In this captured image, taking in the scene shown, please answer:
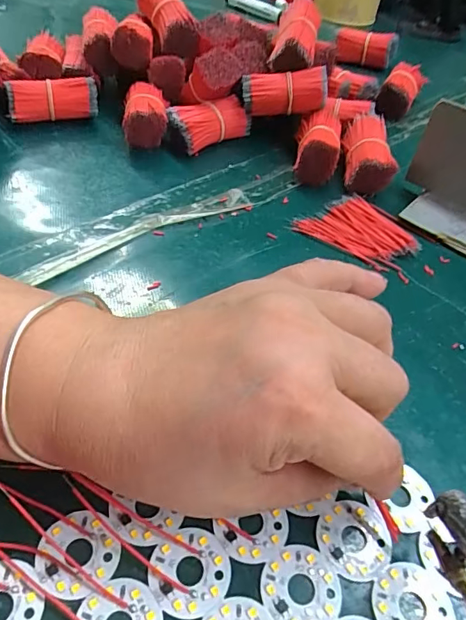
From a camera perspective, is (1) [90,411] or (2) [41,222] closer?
(1) [90,411]

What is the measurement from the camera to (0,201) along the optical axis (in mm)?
346

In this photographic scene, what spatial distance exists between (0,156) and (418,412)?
36.0 centimetres

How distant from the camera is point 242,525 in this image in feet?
0.65

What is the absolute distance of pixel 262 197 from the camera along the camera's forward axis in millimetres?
373

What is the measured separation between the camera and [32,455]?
17.2cm

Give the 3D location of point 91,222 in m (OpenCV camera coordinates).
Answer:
(-0.100, -0.062, 0.333)

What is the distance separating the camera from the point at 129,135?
1.296 ft

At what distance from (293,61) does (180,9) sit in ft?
0.42

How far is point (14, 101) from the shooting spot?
397 mm

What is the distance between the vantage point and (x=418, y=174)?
0.39 meters

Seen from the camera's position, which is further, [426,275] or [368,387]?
[426,275]

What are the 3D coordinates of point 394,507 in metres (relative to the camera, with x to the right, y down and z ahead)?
(0.072, 0.088, 0.209)

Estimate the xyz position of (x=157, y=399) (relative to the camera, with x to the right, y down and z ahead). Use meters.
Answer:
(-0.025, 0.030, 0.155)

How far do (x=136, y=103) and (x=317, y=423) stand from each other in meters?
0.34

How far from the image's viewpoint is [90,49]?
440 mm

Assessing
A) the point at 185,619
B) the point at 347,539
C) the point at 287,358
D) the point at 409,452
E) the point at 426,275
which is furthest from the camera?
the point at 426,275

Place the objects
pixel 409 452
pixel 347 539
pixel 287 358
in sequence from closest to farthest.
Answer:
pixel 287 358 → pixel 347 539 → pixel 409 452

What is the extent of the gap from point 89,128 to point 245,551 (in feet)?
1.23

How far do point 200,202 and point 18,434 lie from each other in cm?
24.0

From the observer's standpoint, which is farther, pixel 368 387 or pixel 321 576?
pixel 321 576

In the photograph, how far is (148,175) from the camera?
15.05 inches

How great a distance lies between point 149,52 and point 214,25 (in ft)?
0.22
